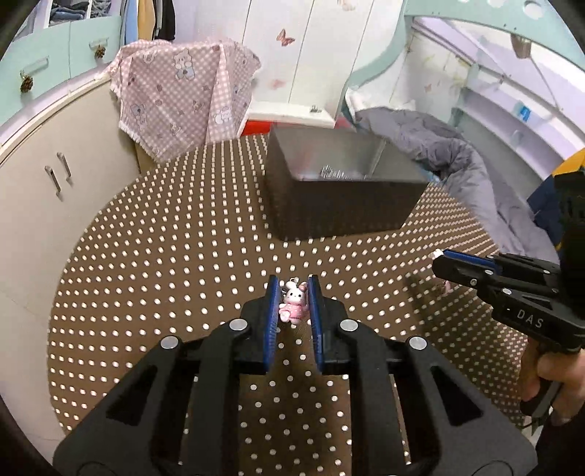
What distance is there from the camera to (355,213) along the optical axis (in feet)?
0.624

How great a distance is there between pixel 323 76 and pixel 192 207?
155.9 centimetres

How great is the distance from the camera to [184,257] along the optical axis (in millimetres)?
165

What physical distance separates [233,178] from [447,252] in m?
0.225

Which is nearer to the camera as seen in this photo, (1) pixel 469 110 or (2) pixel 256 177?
(2) pixel 256 177

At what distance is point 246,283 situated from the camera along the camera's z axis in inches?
6.32

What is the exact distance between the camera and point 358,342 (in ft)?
0.215

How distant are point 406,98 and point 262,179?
181.2 cm

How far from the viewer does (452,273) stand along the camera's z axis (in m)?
0.133

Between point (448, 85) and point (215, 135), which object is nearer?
point (215, 135)

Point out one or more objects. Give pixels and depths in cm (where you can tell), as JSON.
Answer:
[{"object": "dark metal box", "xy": [340, 205], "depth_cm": 17.8}, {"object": "dotted brown table", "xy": [165, 263], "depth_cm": 15.6}, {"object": "pink checked cloth", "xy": [182, 95], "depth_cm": 69.1}, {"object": "pink bunny charm", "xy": [290, 304], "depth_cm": 12.2}, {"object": "grey blanket", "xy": [456, 153], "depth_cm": 83.8}, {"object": "silver chain", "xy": [334, 171]}]

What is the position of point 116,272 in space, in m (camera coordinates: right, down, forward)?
(-0.143, 0.037, 0.138)

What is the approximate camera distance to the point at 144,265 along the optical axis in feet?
0.492

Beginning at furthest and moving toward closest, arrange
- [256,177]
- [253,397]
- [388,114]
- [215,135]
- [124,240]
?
[388,114] → [215,135] → [256,177] → [124,240] → [253,397]

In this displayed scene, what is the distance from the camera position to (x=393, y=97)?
144.6 centimetres

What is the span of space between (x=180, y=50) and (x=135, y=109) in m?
0.312

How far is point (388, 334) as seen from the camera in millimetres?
148

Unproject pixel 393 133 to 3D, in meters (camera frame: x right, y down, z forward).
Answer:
(0.567, -0.528, 1.120)
